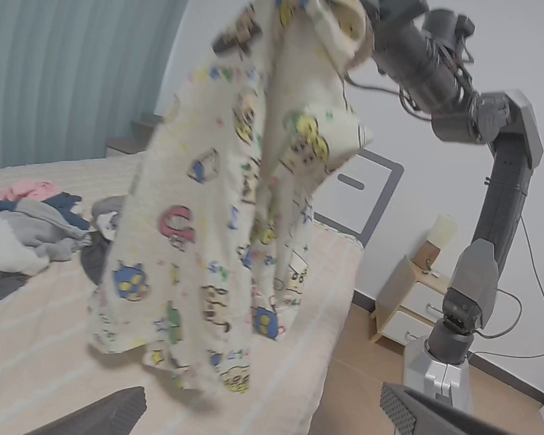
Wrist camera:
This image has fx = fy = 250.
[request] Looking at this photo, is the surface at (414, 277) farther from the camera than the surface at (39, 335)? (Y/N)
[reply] Y
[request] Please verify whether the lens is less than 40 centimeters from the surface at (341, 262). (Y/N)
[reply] N
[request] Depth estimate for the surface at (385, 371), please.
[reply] roughly 102.3 centimeters
